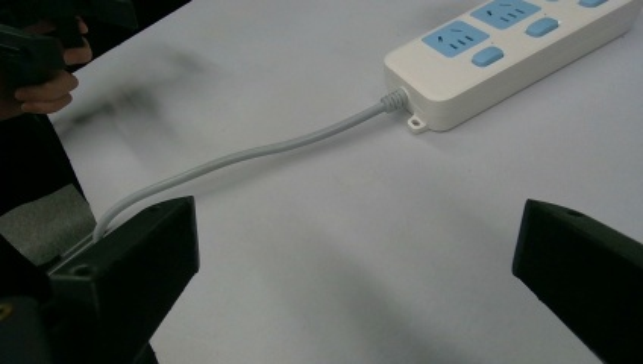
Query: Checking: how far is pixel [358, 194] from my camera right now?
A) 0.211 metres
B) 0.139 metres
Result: A) 0.211 metres
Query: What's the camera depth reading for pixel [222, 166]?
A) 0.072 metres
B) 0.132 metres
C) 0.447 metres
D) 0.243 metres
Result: D) 0.243 metres
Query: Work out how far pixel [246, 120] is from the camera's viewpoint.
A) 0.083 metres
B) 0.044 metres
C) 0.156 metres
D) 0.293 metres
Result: D) 0.293 metres
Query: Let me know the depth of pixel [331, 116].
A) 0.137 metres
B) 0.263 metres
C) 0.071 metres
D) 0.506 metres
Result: B) 0.263 metres
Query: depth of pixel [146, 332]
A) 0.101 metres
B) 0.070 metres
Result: B) 0.070 metres
